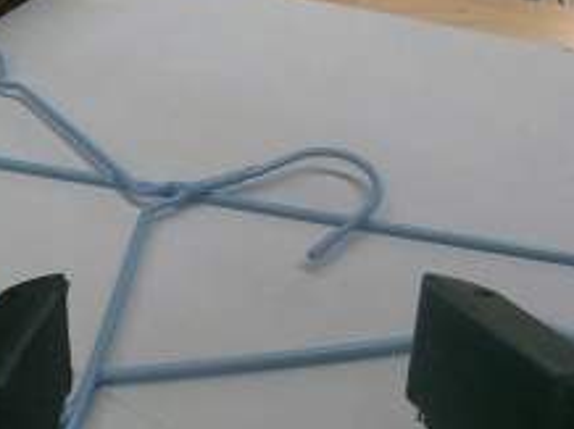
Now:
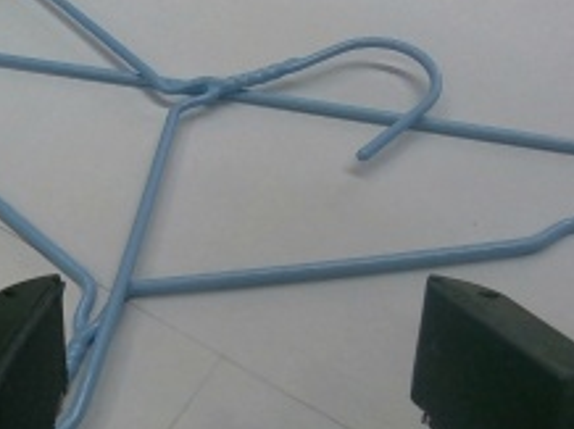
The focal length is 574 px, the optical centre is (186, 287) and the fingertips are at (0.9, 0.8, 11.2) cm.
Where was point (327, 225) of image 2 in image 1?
[282, 317]
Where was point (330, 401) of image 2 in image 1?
out of view
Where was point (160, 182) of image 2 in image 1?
[131, 277]
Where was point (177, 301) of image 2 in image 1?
[144, 388]
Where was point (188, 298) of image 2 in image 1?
[153, 386]
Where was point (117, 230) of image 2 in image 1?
[90, 321]
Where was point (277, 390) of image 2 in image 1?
out of view
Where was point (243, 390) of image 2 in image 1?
out of view
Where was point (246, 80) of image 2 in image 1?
[211, 184]
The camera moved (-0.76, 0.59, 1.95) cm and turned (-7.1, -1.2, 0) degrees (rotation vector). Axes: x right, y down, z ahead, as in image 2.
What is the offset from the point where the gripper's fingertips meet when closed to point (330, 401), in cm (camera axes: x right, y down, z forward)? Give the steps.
In image 1: out of view, so can't triangulate
Depth ≈ 15.6 cm
Right of the camera = (x − centre x) × depth ÷ focal length = (330 − 186) × 15.6 ÷ 574 = 3.9 cm
Down from the camera = (y − centre y) × depth ÷ focal length = (401 − 287) × 15.6 ÷ 574 = 3.1 cm
From the fingertips = (right, down, depth) − fingertips = (3.9, 3.1, 15.6) − (0.9, 0.8, 11.2) = (3.0, 2.3, 4.4) cm
Would closing now pinch that exact spot? no
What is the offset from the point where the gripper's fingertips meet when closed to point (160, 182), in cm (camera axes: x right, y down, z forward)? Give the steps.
In image 1: (131, 277)
Lens distortion: small, but there's too little parallax to triangulate reliably
Depth ≈ 20.9 cm
Right of the camera = (x − centre x) × depth ÷ focal length = (160 − 186) × 20.9 ÷ 574 = -0.9 cm
Down from the camera = (y − centre y) × depth ÷ focal length = (182 − 287) × 20.9 ÷ 574 = -3.8 cm
From the fingertips = (right, down, depth) − fingertips = (-0.9, -3.8, 20.9) − (0.9, 0.8, 11.2) = (-1.8, -4.6, 9.7) cm
Would closing now pinch that exact spot? no
